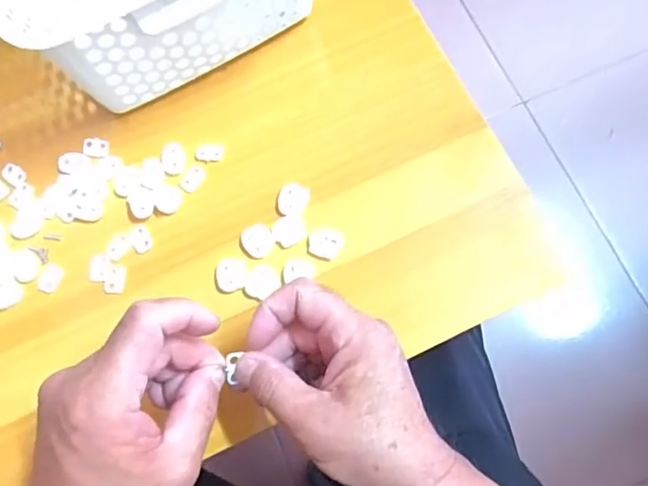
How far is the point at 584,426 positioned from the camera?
0.95 meters

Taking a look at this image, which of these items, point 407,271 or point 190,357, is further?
point 407,271

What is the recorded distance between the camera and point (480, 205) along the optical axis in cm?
37.6

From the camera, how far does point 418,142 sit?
0.40 metres

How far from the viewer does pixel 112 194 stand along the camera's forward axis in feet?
1.28

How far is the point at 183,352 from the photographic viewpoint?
0.29m

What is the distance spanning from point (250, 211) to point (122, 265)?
0.315 feet

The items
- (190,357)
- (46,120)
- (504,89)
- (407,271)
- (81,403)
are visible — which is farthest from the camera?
(504,89)

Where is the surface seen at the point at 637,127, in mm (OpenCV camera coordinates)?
(579, -213, 1008)

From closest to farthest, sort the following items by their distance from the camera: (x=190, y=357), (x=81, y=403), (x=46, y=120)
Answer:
(x=81, y=403) → (x=190, y=357) → (x=46, y=120)

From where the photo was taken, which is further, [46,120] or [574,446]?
[574,446]

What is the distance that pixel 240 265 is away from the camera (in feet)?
1.23

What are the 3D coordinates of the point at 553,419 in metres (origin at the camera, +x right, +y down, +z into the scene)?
(0.417, 0.320, 0.991)

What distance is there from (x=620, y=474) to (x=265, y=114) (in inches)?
34.44

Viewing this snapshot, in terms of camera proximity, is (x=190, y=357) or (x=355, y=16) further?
(x=355, y=16)

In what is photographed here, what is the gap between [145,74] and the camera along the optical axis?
1.213 ft

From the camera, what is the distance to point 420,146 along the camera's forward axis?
1.298 ft

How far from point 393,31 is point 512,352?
78.4cm

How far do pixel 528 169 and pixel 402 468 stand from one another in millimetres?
795

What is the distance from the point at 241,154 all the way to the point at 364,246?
113mm

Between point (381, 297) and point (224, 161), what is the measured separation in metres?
0.15

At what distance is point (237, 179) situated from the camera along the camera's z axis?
39.4 cm

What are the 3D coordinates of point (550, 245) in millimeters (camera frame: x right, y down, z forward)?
(402, 4, 968)
